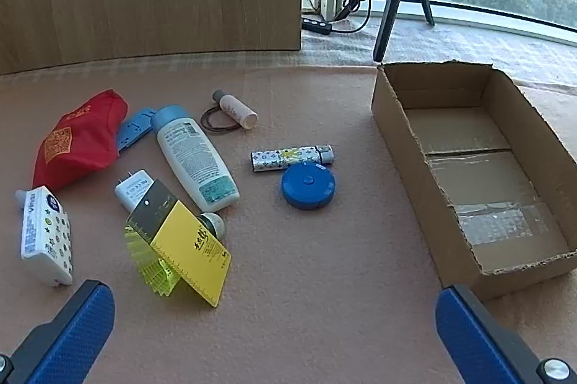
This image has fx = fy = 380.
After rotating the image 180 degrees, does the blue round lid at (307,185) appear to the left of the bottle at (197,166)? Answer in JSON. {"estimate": "yes"}
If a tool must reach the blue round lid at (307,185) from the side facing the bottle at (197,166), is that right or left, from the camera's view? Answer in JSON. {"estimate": "left"}
